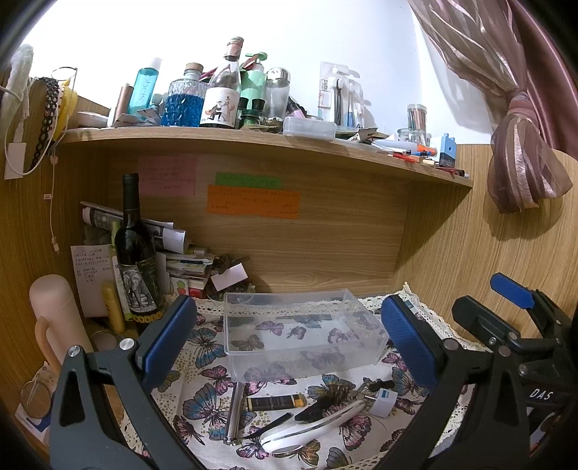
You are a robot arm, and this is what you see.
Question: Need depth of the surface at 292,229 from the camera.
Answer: around 51.7cm

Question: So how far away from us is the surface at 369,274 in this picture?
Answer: around 59.8cm

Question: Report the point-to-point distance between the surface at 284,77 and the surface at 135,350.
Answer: around 42.0cm

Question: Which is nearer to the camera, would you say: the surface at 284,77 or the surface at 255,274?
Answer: the surface at 284,77

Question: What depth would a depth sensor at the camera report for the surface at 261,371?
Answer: around 27.0cm

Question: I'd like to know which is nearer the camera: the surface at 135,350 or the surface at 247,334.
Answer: the surface at 135,350

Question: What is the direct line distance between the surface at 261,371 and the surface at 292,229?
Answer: around 32.4cm

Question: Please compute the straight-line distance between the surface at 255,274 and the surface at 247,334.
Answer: around 16.8cm

